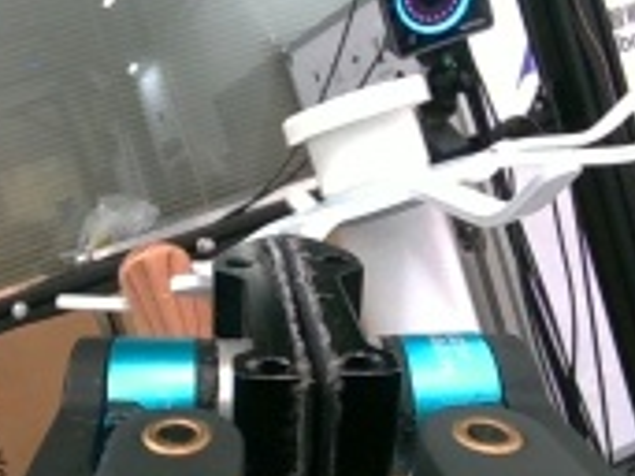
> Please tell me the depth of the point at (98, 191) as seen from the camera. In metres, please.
approx. 2.527 m
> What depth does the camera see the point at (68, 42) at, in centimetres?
approx. 251.1 cm
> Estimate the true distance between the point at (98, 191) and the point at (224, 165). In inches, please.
approx. 17.0 in
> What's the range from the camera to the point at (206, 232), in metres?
approx. 1.043 m
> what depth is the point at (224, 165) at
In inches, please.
approx. 106.2 in
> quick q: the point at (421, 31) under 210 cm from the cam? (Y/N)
Y
